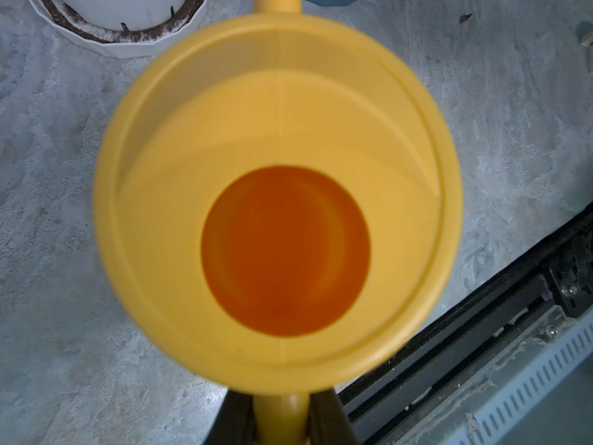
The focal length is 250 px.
Measure the straight-line distance from pixel x=503, y=308 to pixel x=361, y=42. Measure in cm. Round it. Say it as you would aloud.
thirty-five centimetres
Farther one, pixel x=103, y=39 or pixel x=503, y=308?
pixel x=503, y=308
Pixel x=151, y=18 or pixel x=434, y=354: which one is farther away from the camera?
pixel x=434, y=354
